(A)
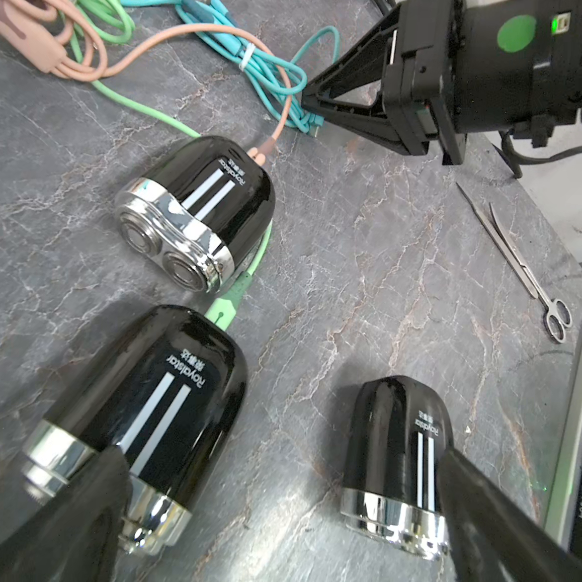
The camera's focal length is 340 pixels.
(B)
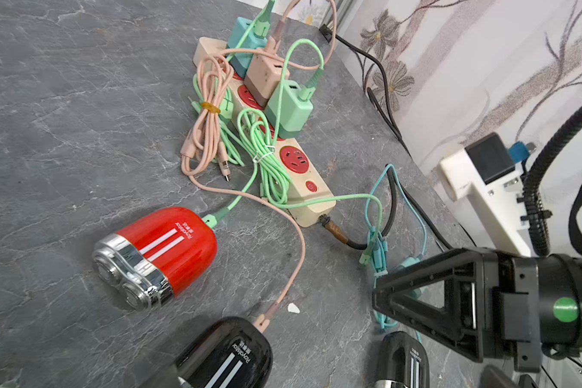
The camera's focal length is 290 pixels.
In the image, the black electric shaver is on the right.
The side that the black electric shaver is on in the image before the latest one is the left.
